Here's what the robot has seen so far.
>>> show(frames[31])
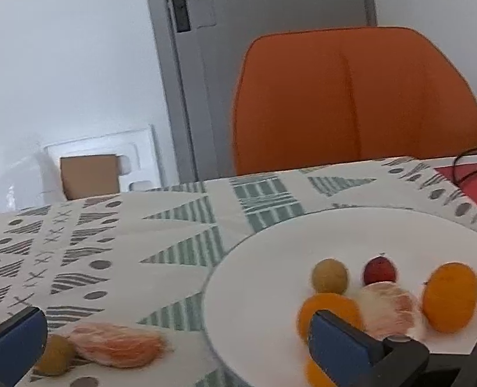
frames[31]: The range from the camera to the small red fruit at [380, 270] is 0.28 m.
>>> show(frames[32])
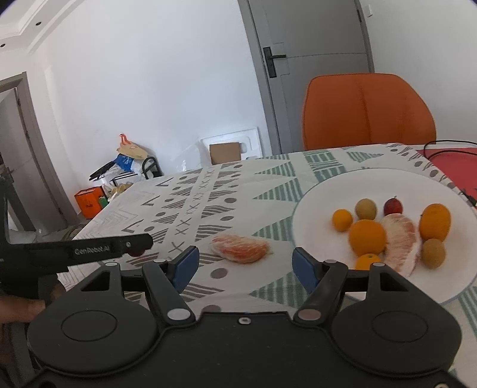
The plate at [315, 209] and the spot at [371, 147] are 0.28 m apart.
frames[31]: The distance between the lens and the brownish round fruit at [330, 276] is 0.28 m.
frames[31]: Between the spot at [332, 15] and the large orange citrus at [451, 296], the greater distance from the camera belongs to the spot at [332, 15].
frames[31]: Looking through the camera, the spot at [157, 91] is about 1.62 m away.
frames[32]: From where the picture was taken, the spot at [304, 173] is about 0.36 m away.
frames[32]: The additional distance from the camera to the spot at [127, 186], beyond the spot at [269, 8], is 0.66 m.
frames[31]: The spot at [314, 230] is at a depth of 0.32 m.
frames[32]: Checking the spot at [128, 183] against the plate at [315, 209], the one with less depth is the plate at [315, 209].
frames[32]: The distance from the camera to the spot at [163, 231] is 0.30 m.
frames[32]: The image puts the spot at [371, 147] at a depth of 0.40 m.
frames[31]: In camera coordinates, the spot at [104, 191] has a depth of 1.67 m.
